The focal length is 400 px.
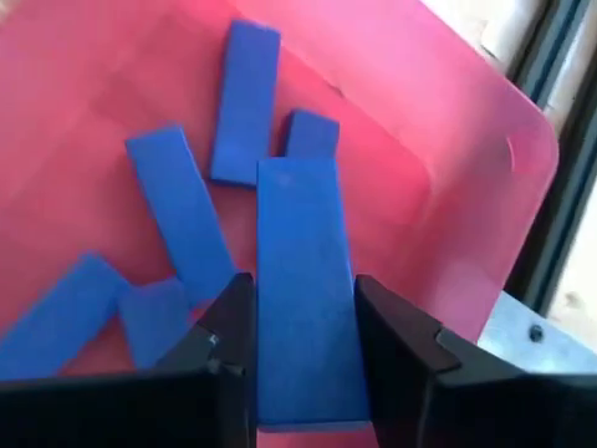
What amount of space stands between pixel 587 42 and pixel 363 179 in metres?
0.192

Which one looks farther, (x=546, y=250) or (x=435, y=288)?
(x=546, y=250)

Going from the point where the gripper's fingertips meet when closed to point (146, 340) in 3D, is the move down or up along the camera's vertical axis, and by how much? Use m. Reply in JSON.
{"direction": "down", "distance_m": 0.028}

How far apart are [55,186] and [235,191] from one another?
3.05 inches

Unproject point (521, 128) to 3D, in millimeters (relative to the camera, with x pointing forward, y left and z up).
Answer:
(182, -99, 42)

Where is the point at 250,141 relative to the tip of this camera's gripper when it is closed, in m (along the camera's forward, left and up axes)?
(0.074, 0.028, 0.056)

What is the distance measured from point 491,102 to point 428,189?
0.206ft

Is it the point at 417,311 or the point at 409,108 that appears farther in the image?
the point at 409,108

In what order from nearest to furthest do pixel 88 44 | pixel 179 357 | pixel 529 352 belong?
pixel 179 357, pixel 88 44, pixel 529 352

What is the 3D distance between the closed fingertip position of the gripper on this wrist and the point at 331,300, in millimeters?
16

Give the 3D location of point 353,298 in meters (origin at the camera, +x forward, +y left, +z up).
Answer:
(0.095, -0.013, -0.017)

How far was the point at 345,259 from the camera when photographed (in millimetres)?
99

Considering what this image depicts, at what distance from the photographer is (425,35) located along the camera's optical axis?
170 millimetres

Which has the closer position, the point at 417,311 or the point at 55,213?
the point at 417,311

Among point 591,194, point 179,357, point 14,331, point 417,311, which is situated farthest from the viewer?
point 591,194

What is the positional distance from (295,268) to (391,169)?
0.144m

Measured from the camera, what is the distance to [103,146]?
0.573 ft

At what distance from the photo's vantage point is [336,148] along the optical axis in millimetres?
199

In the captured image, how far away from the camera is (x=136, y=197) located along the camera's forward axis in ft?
0.584

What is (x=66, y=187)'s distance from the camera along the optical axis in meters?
0.168

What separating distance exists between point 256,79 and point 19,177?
110 mm

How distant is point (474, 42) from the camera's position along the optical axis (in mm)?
255

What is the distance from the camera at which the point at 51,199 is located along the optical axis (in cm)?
16.6

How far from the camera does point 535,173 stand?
0.594ft

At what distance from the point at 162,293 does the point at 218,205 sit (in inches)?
1.93

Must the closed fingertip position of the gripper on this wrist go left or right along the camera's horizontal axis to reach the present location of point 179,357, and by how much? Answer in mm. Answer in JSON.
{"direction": "left", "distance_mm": 25}

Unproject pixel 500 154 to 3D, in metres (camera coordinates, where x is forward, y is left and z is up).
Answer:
(0.197, -0.097, 0.033)
